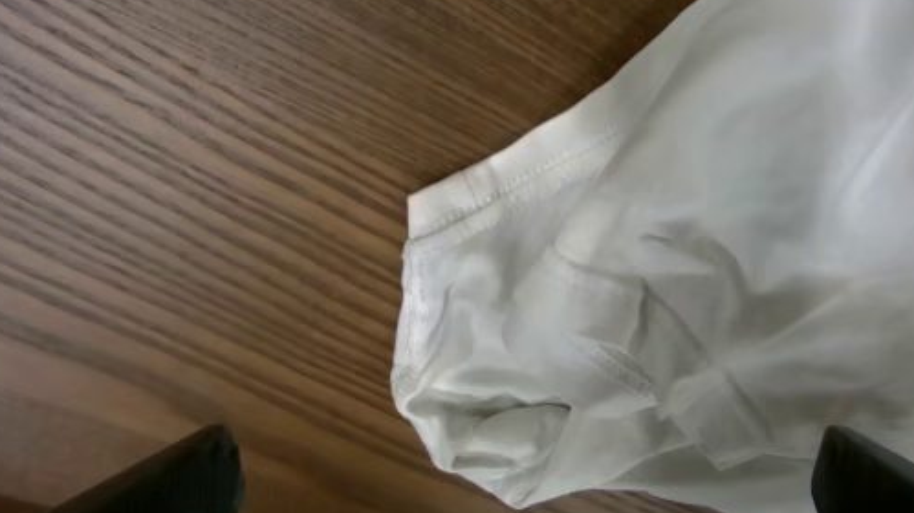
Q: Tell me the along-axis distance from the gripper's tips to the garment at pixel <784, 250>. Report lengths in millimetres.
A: About 105 millimetres along the axis.
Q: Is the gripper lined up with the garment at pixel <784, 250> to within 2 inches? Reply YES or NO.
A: NO
